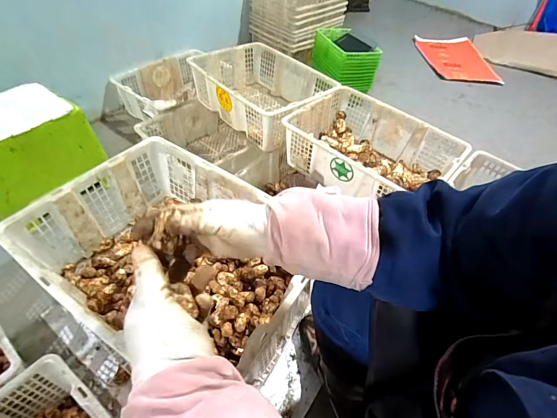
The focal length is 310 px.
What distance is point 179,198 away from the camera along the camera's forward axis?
802mm

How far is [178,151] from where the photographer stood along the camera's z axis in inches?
27.17

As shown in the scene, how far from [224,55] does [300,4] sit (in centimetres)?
65.5

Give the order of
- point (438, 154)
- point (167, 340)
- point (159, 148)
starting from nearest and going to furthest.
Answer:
point (167, 340) < point (159, 148) < point (438, 154)

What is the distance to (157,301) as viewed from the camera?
0.29 metres

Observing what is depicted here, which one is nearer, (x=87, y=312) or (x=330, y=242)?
(x=330, y=242)

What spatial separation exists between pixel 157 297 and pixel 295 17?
179.7 centimetres

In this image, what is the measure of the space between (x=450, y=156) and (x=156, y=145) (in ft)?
2.85

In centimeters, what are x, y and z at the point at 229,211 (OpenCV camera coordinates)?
(-5.6, 0.3, 36.2)

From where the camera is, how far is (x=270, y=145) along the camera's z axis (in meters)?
1.07

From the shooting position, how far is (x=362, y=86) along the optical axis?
1.69 meters

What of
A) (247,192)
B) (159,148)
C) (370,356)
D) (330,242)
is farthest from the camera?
(159,148)

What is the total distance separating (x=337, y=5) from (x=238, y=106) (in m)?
1.26

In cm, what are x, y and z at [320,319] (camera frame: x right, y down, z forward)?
(6.4, 16.8, 47.6)

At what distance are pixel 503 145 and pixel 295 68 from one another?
5.036ft

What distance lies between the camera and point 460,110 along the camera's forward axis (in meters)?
1.95

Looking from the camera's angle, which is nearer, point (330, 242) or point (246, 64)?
point (330, 242)

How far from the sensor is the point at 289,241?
352 mm

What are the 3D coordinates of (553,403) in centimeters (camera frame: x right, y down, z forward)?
(12.5, 8.8, 14.0)

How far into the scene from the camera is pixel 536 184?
25.6cm

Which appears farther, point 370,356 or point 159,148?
point 159,148

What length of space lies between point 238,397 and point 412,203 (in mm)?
265

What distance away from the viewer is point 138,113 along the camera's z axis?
1.41 m
